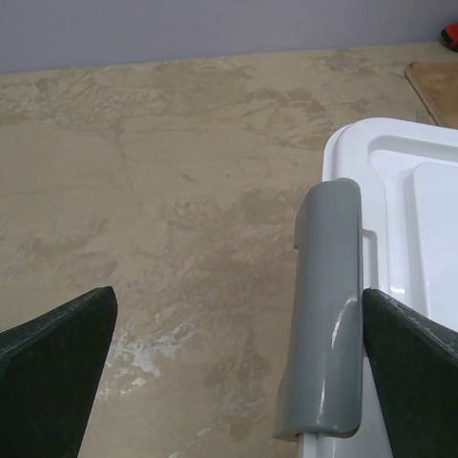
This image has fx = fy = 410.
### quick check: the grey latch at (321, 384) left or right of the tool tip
right

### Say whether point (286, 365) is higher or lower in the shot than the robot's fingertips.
lower

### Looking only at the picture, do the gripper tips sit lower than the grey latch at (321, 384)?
no

